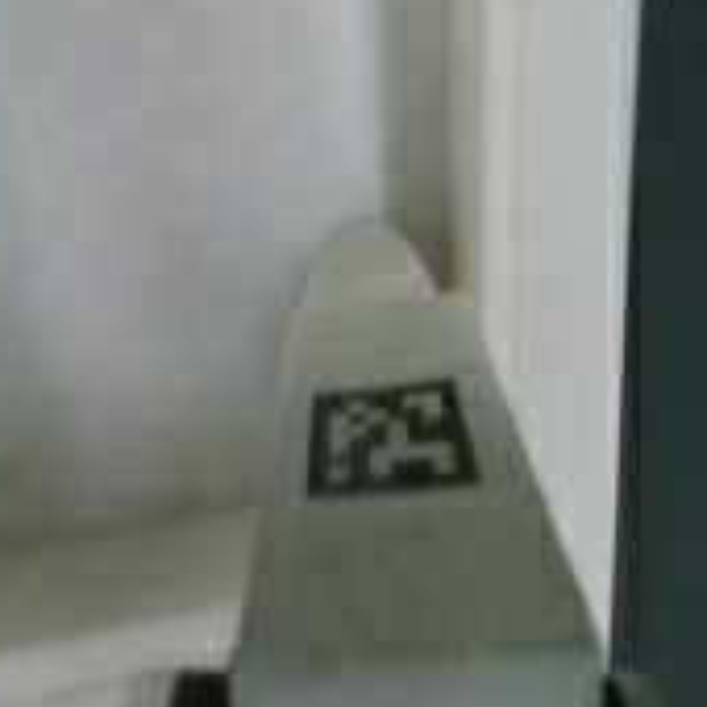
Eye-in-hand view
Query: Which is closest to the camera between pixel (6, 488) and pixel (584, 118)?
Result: pixel (584, 118)
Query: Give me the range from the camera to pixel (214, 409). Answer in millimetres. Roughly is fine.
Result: 153
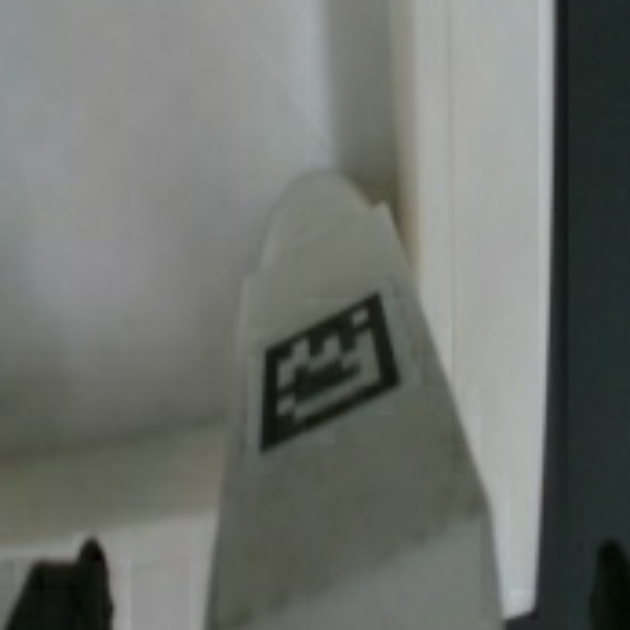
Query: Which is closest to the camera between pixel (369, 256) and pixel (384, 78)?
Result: pixel (369, 256)
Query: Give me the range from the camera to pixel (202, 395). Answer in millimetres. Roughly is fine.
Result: 157
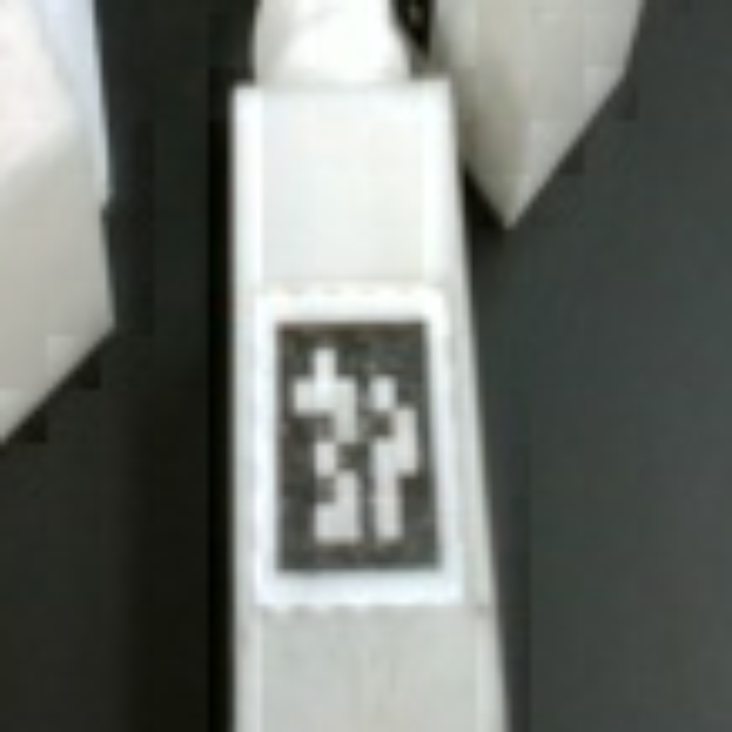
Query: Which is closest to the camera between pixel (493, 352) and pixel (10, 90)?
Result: pixel (10, 90)
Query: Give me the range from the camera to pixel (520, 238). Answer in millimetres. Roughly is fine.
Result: 177
